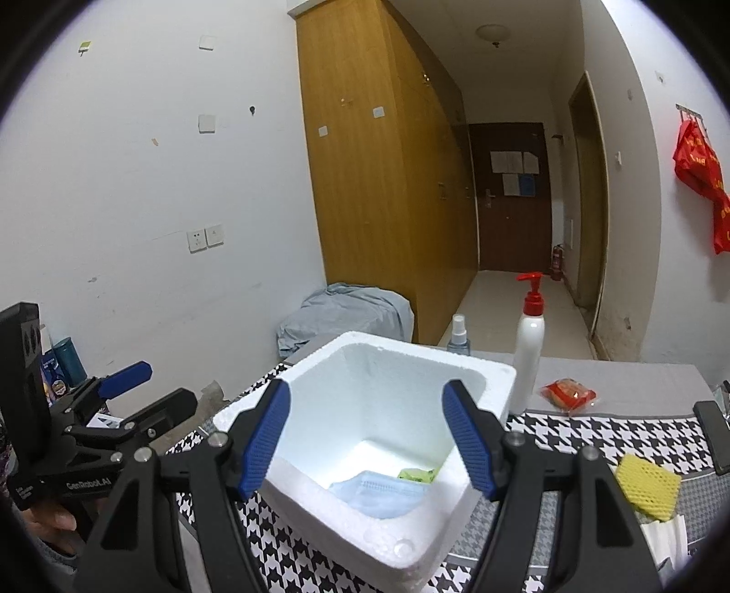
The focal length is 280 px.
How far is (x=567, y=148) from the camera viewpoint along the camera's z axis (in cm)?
202.0

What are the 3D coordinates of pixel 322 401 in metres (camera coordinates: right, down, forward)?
(-0.041, 0.087, 0.258)

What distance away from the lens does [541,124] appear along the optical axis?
94.87 inches

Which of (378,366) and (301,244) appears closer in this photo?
(378,366)

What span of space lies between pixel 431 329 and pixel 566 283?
2.129 m

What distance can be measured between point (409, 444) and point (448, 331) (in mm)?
1986

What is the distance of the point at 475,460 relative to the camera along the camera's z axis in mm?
77

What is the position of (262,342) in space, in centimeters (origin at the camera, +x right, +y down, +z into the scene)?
(-51.9, 16.2, 134.2)

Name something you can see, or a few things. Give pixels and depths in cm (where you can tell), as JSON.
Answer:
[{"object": "red packet", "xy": [568, 394], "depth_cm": 31.8}, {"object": "yellow sponge", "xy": [647, 486]}, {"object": "white pump bottle", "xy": [529, 346], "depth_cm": 30.2}, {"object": "blue face mask", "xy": [378, 491]}, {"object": "green packet", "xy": [418, 475], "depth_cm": 22.2}, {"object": "white foam box", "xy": [319, 378], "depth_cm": 25.1}]

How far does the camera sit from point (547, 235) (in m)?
2.975

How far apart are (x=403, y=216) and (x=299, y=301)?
2.408ft

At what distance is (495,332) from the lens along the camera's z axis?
2054 mm

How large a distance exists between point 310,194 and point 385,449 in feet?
5.006

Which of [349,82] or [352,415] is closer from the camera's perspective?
[352,415]

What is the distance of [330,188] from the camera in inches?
58.60

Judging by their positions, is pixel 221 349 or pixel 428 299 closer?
pixel 221 349

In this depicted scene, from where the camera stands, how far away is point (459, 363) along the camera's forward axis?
219mm

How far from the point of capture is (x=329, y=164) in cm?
142.5
